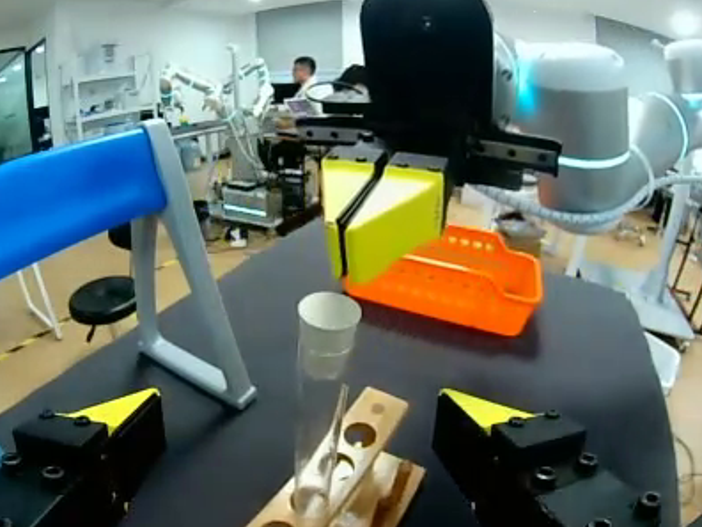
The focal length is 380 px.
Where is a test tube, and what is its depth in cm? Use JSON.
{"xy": [316, 385], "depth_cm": 13.1}
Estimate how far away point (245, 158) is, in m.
2.939
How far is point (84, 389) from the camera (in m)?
0.368
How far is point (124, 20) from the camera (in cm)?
388.5
